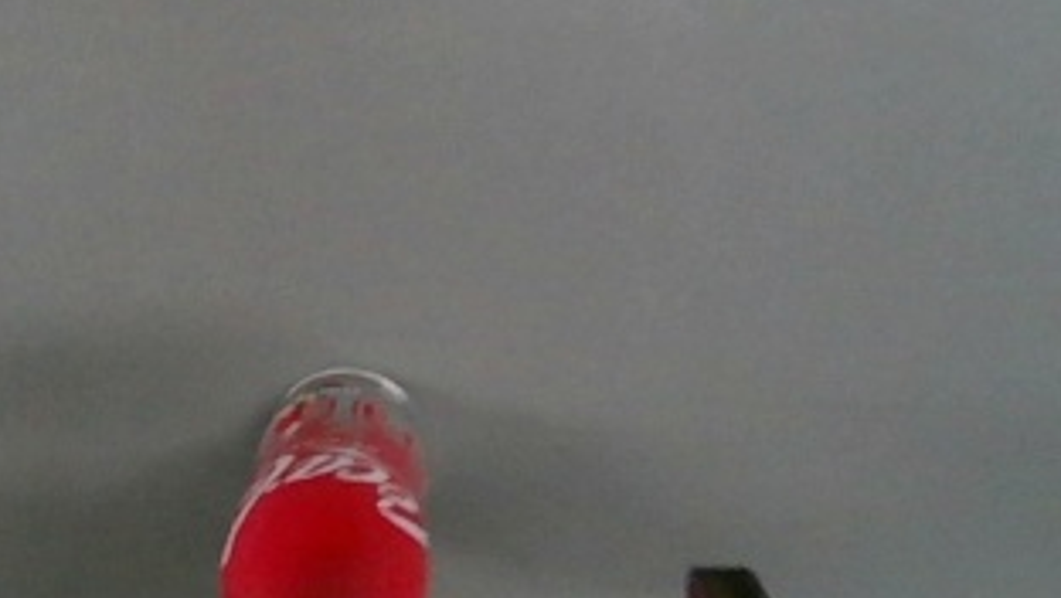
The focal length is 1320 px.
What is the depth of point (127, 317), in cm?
43.1
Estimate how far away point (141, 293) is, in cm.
43.0
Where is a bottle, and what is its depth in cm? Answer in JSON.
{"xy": [328, 548], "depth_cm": 30.3}
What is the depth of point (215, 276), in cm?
42.9
